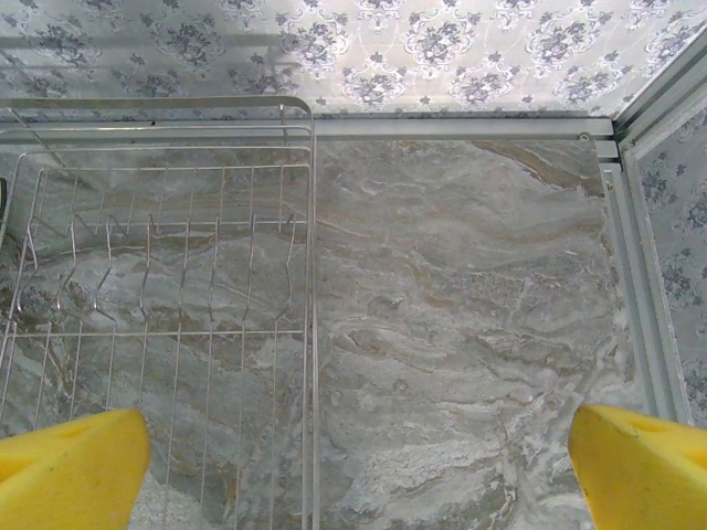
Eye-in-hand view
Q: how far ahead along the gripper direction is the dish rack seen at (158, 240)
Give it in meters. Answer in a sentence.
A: To be level with the dish rack, the gripper must still advance 0.347 m.
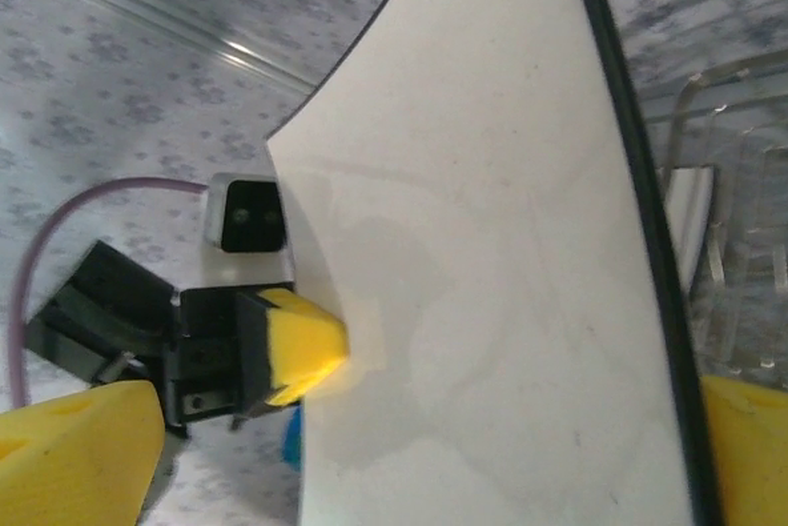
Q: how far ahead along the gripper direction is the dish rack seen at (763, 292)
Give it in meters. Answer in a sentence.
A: To be level with the dish rack, the gripper must still advance 0.234 m.
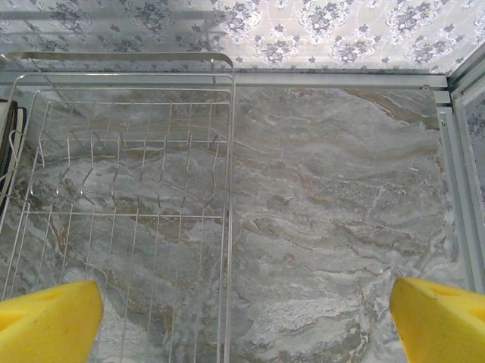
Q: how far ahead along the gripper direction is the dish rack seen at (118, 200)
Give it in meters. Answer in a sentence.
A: To be level with the dish rack, the gripper must still advance 0.308 m.
